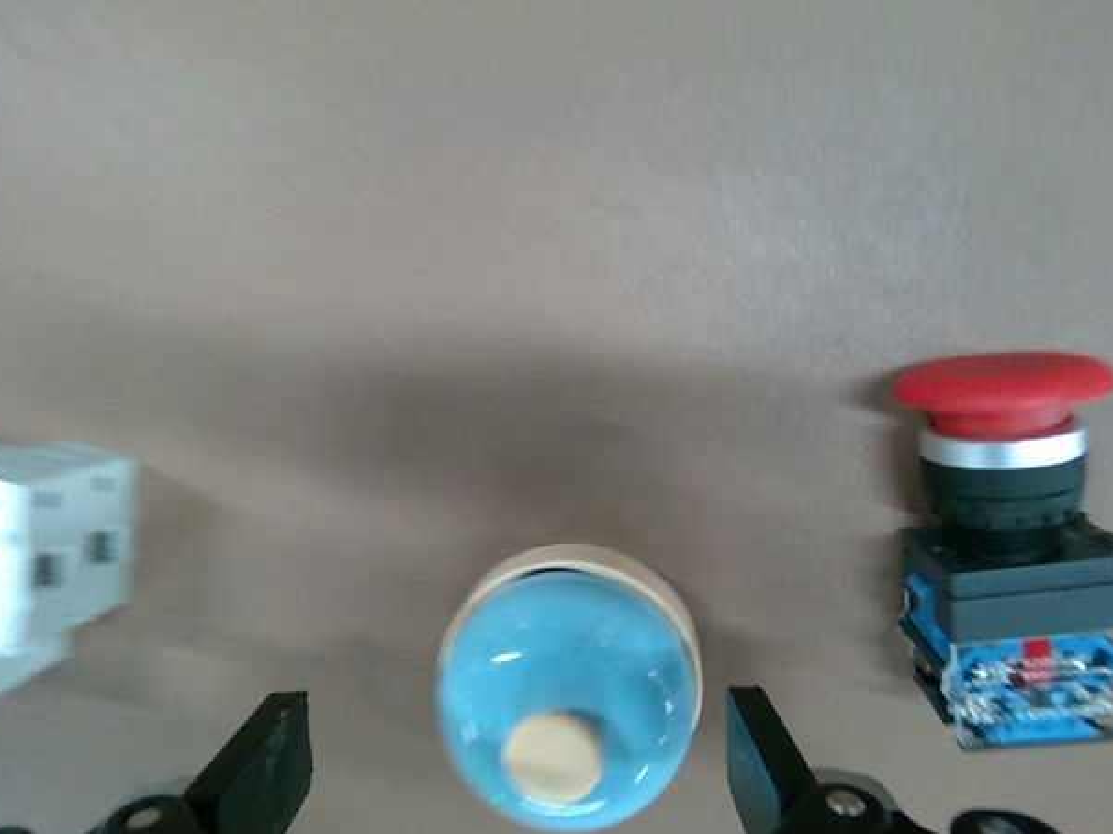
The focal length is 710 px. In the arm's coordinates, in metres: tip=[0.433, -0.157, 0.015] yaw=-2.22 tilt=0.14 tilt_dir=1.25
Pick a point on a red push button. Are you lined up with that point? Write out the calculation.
Red push button: pixel (1016, 535)
Spot straight below the gripper: (517, 702)
Gap right in the image ≈ 0.102 m
Gap up in the image ≈ 0.045 m
Image right, in the arm's axes = (cos(yaw), sin(yaw)) = (cos(-2.22), sin(-2.22)) = (-0.605, -0.797)
Image up, in the arm's axes = (-sin(yaw), cos(yaw)) = (0.797, -0.605)
Move = gap right * image right + gap up * image up = 0.102 * (-0.605, -0.797) + 0.045 * (0.797, -0.605) = (-0.026, -0.109) m
New position = tip + move = (0.433, -0.157) + (-0.026, -0.109) = (0.407, -0.266) m
Length of the move = sqrt((-0.026)^2 + (-0.109)^2) = 0.112 m
Lined up (within 0.02 m)? 0.112 >= 0.02, so no
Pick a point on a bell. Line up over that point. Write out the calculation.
Bell: pixel (572, 708)
Spot straight below the gripper: (517, 702)
Gap right in the image ≈ 0.015 m
Gap up in the image ≈ 0.010 m
Image right, in the arm's axes = (cos(yaw), sin(yaw)) = (cos(-2.22), sin(-2.22)) = (-0.605, -0.797)
Image up, in the arm's axes = (-sin(yaw), cos(yaw)) = (0.797, -0.605)
Move = gap right * image right + gap up * image up = 0.015 * (-0.605, -0.797) + 0.010 * (0.797, -0.605) = (-0.001, -0.018) m
New position = tip + move = (0.433, -0.157) + (-0.001, -0.018) = (0.432, -0.175) m
Length of the move = sqrt((-0.001)^2 + (-0.018)^2) = 0.018 m
Already lined up (within 0.02 m)? 0.018 < 0.02, so yes
